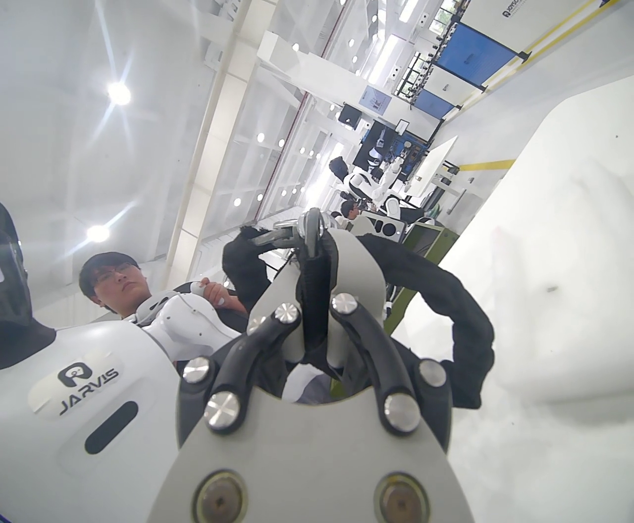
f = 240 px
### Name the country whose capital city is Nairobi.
Kenya

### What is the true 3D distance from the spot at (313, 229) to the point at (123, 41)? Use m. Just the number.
3.91

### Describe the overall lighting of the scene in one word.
Bright

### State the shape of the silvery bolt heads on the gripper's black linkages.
Round, like discs

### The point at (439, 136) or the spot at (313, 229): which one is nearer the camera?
spot at (313, 229)

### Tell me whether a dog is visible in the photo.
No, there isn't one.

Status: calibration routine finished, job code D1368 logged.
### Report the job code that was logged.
The logged job code is D1368.

